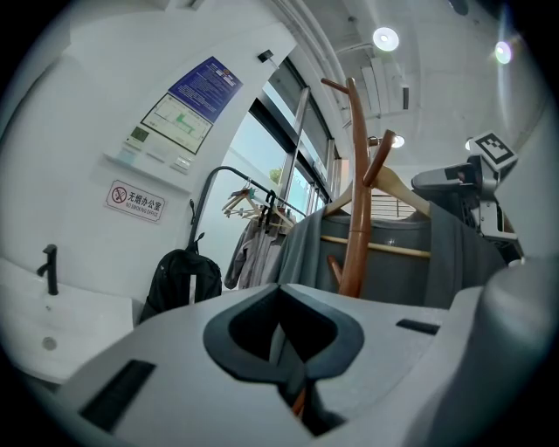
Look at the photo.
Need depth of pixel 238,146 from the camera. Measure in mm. Around 1086mm
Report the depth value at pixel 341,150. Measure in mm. Around 3656mm
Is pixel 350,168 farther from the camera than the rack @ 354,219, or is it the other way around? Pixel 350,168
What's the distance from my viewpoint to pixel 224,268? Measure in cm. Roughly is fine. Around 101cm
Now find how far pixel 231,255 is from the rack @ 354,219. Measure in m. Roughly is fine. Around 1.05m
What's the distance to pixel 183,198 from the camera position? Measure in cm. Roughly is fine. Around 52cm
